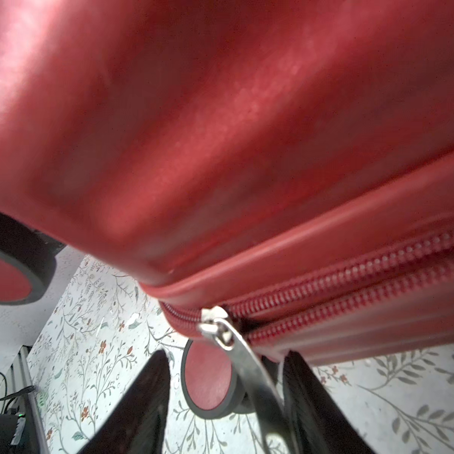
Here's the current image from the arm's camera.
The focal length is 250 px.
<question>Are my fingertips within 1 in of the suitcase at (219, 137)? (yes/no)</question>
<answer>No.</answer>
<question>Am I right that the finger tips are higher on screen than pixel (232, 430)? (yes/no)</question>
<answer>Yes.</answer>
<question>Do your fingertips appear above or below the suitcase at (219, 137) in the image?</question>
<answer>Below.</answer>
